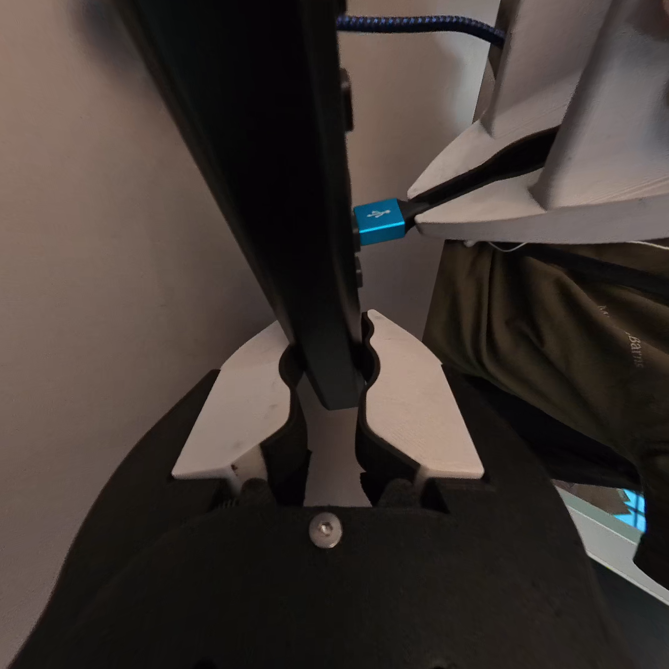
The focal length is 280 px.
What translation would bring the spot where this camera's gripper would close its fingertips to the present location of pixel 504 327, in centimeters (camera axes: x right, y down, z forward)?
(19.5, 0.1, 17.8)

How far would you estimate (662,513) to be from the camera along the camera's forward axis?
0.758ft

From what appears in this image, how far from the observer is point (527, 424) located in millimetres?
501

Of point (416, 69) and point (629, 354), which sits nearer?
point (416, 69)

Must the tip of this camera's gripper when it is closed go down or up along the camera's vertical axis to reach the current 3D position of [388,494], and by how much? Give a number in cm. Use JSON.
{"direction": "down", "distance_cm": 4.2}

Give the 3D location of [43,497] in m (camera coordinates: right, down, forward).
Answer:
(-0.118, 0.066, 0.114)

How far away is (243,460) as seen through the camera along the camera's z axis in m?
0.065

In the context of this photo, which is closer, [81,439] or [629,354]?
[81,439]

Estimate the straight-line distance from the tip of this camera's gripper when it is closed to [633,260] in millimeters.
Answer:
306

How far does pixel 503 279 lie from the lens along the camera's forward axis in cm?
31.6

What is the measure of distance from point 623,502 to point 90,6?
5012 mm

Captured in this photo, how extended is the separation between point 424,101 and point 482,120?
0.152 meters

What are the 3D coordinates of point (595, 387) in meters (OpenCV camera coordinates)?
(0.249, 0.050, 0.268)

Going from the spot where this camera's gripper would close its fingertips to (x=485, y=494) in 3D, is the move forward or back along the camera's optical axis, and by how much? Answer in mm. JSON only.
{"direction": "back", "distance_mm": 85}

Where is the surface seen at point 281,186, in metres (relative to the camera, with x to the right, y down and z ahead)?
(-0.008, -0.023, 0.044)

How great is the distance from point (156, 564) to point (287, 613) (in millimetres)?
23

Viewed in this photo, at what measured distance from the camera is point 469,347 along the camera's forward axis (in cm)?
36.5

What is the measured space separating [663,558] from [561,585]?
1.078ft

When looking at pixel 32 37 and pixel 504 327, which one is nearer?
pixel 32 37

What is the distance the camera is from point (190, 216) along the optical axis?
124 mm

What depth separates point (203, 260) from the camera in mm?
132

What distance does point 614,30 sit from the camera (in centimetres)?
4.3

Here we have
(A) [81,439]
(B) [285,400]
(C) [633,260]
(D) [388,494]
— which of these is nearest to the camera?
(D) [388,494]

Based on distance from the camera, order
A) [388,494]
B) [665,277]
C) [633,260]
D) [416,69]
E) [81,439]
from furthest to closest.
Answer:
[633,260], [665,277], [416,69], [81,439], [388,494]

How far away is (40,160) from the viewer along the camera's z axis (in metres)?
0.092

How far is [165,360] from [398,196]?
18.6 centimetres

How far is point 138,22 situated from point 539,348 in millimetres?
364
